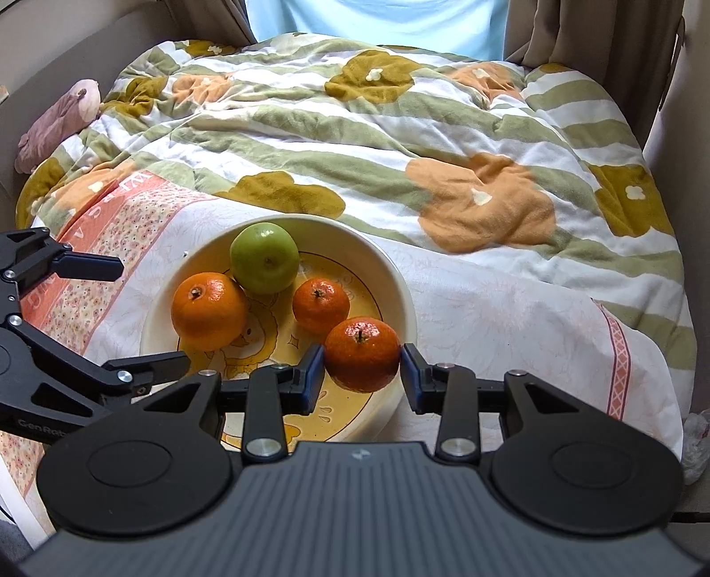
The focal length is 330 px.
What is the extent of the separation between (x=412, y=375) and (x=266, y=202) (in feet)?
1.81

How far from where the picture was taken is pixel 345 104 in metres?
0.75

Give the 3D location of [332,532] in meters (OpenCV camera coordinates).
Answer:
(-0.004, 0.037, 0.037)

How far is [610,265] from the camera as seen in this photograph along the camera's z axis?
43.9cm

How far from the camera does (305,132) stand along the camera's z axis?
70.3cm

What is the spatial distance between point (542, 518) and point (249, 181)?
0.70m

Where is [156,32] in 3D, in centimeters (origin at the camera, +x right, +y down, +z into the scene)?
(-94.4, -112.1, 100.8)

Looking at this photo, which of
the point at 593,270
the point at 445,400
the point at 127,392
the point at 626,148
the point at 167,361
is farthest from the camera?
the point at 626,148

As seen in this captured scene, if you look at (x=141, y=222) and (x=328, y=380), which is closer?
(x=328, y=380)

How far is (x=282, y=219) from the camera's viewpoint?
0.26m

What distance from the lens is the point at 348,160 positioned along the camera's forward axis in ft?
2.00

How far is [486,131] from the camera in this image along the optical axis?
0.62 m

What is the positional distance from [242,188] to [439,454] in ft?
2.18

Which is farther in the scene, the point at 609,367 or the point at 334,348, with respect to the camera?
the point at 609,367

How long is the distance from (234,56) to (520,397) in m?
1.45

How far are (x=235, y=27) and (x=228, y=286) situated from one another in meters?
1.53

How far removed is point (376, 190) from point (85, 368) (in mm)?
523

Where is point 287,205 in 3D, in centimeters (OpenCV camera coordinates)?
(-13.0, -12.3, 58.5)

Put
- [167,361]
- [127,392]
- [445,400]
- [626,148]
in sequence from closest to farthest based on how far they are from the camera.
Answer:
[445,400]
[127,392]
[167,361]
[626,148]

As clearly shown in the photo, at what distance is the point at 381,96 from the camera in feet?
2.34

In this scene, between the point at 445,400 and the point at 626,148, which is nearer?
the point at 445,400

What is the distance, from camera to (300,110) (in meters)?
0.73

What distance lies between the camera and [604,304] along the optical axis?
1.286 feet
